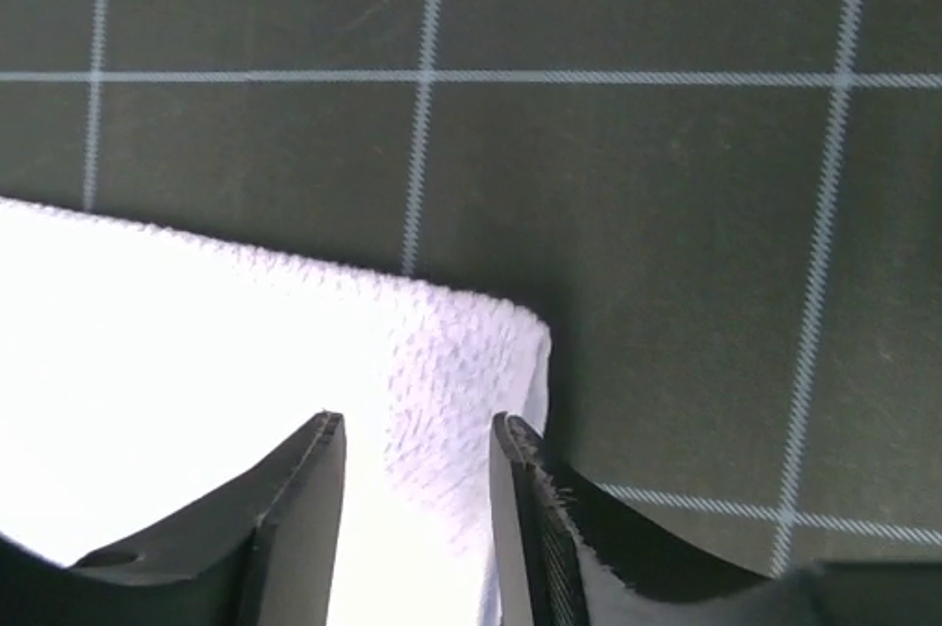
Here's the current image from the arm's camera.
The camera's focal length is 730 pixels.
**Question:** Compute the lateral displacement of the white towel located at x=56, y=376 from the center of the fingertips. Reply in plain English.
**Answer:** 11.8 centimetres left.

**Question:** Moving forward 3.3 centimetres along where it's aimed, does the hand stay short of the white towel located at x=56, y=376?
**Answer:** yep

